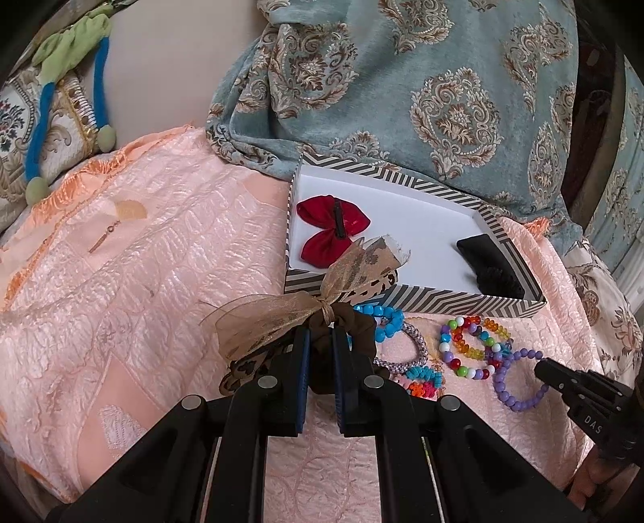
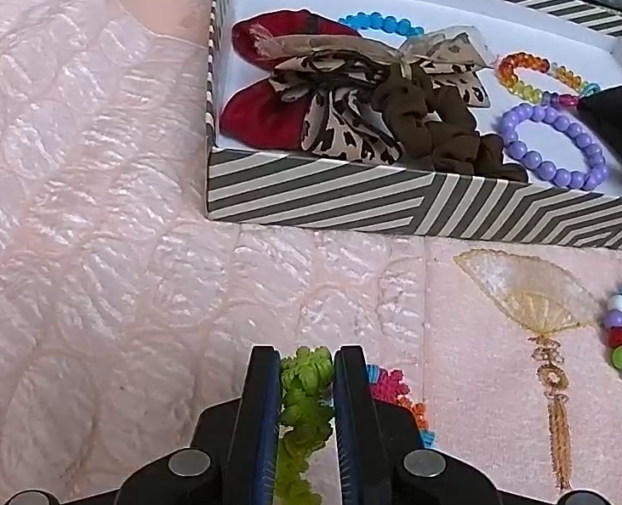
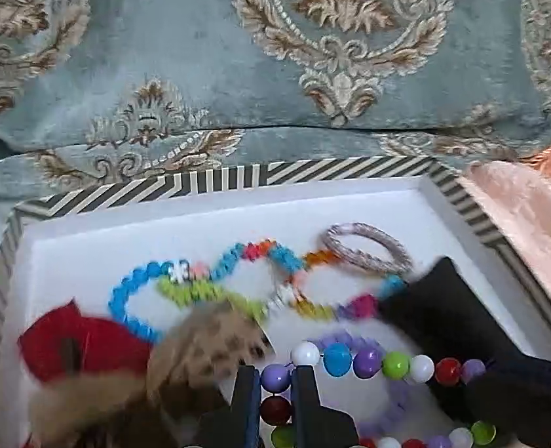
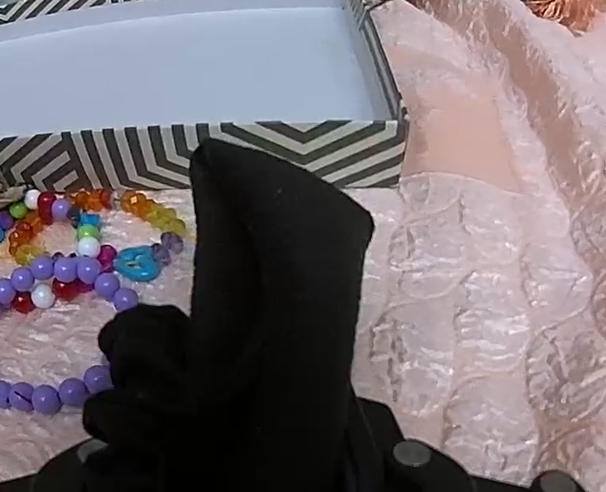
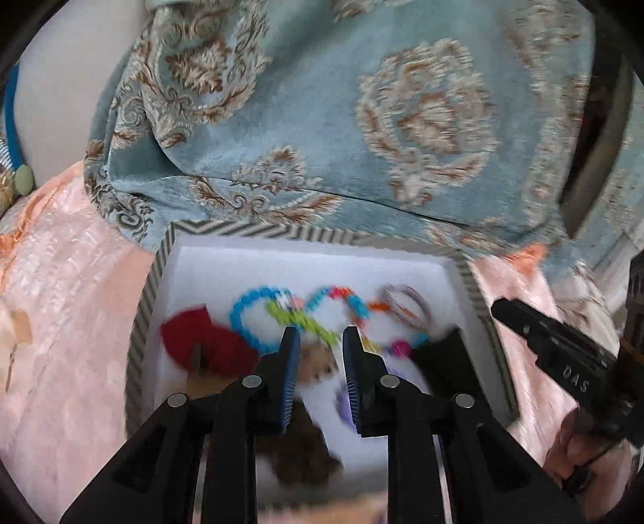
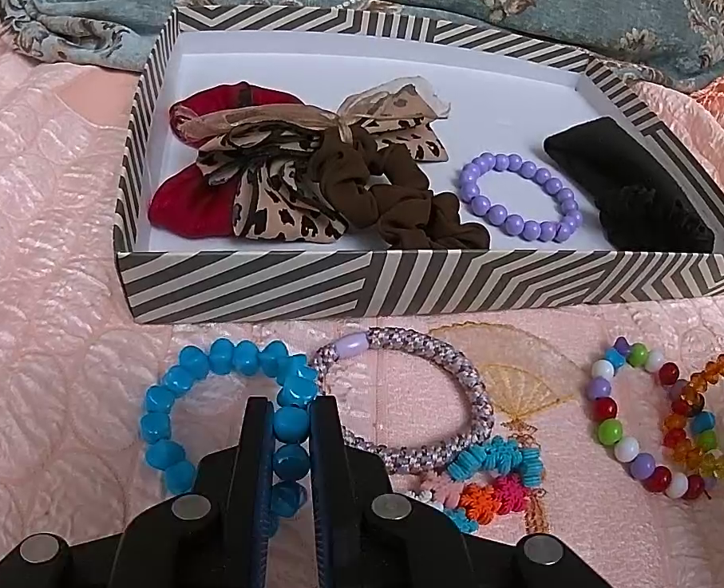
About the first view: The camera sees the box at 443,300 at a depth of 8 inches.
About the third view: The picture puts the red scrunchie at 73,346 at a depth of 7 inches.
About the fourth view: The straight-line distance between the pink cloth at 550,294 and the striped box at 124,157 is 7 inches.
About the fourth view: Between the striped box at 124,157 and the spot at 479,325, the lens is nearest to the spot at 479,325.
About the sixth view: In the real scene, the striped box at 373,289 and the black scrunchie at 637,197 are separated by 6 inches, point to point.
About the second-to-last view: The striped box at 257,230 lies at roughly 9 inches from the camera.
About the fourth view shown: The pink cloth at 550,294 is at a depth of 7 inches.
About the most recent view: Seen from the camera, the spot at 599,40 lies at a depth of 16 inches.
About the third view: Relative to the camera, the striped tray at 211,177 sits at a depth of 11 inches.
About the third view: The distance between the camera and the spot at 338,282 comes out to 10 inches.
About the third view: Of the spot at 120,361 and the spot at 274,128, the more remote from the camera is the spot at 274,128.
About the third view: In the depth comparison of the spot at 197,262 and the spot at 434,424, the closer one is the spot at 434,424.
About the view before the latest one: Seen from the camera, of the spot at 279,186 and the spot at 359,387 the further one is the spot at 279,186.
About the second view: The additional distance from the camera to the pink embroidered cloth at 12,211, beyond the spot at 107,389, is 1 inch.
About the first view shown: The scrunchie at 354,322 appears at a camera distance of 5 inches.
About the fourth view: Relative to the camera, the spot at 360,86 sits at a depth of 11 inches.
